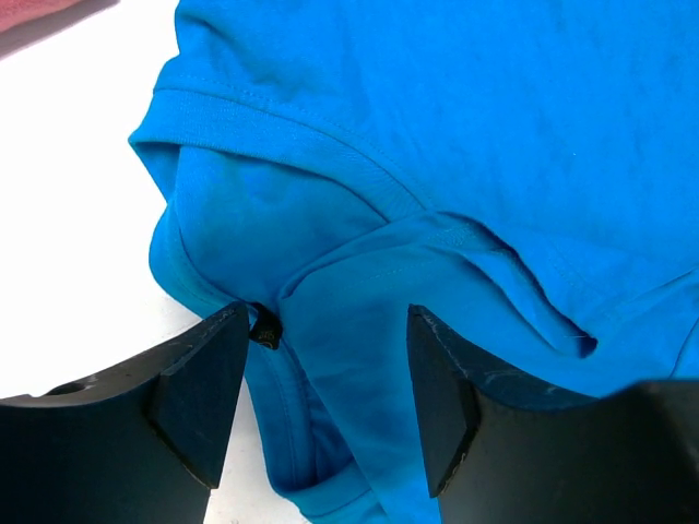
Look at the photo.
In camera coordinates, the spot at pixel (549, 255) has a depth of 0.181 meters.
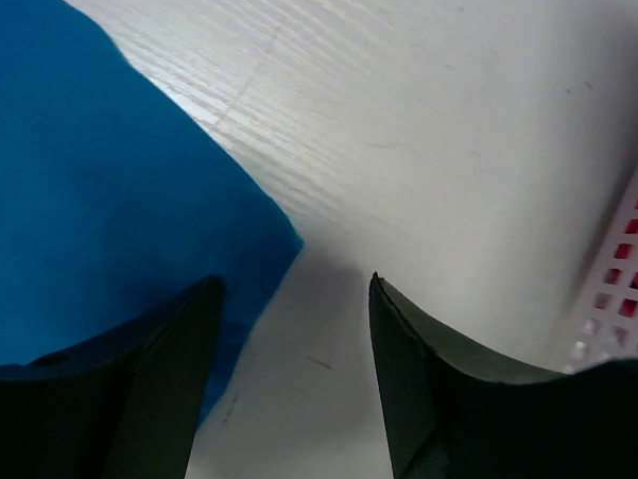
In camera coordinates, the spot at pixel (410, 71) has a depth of 0.157 meters.
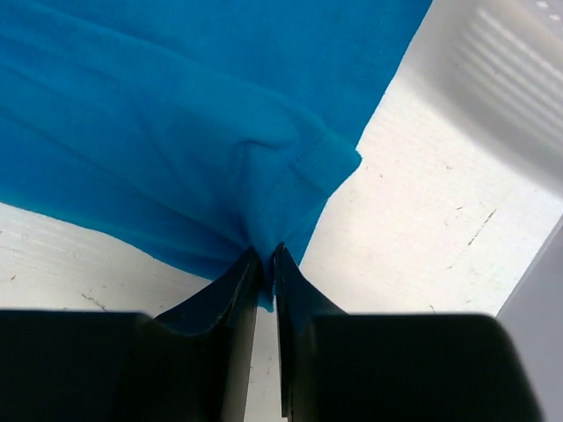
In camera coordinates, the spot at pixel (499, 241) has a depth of 0.210 meters.
